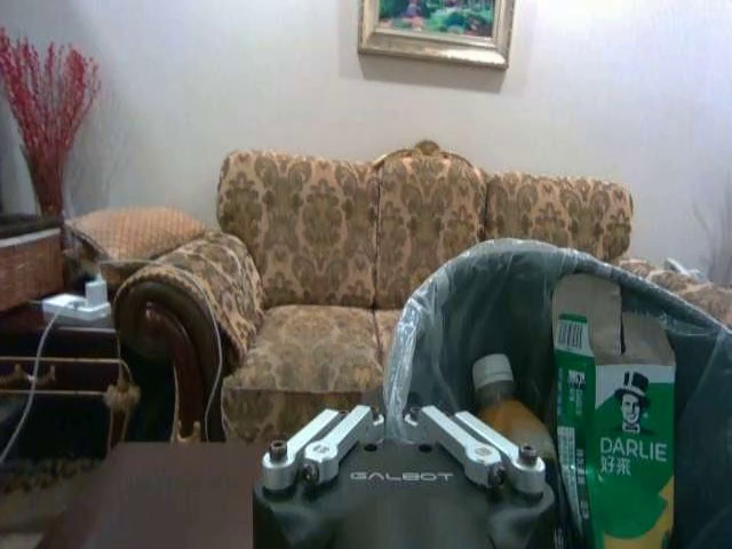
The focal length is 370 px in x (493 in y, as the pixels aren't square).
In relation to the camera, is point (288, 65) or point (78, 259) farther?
point (288, 65)

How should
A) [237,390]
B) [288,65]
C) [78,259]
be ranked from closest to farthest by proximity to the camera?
1. [237,390]
2. [78,259]
3. [288,65]

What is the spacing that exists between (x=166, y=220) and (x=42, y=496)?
2.922ft

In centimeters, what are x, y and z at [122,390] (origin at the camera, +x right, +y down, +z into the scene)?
(-82.7, 28.1, 123.3)

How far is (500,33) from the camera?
6.496ft

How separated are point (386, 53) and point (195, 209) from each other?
3.881 feet

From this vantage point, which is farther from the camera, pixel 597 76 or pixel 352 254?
pixel 597 76

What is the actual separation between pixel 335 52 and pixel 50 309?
1.48 meters

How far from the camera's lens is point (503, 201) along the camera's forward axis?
5.950 feet

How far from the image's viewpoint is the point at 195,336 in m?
1.18

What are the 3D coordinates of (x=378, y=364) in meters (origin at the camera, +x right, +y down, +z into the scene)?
(0.024, 0.211, 1.224)

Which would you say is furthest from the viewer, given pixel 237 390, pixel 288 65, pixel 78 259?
pixel 288 65

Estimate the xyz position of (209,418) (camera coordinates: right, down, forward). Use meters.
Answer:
(-0.526, 0.343, 1.214)

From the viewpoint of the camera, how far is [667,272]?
1.60m

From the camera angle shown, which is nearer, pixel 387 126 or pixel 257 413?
pixel 257 413

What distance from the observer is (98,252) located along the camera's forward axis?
1453 millimetres

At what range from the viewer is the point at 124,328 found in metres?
1.18

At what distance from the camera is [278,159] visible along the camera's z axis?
171.4 centimetres

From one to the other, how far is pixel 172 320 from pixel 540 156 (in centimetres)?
194.8

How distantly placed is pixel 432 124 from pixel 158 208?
141.9cm

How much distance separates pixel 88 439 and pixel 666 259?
3.01 meters

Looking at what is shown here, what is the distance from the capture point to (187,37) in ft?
6.08

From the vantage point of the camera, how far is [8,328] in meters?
1.23
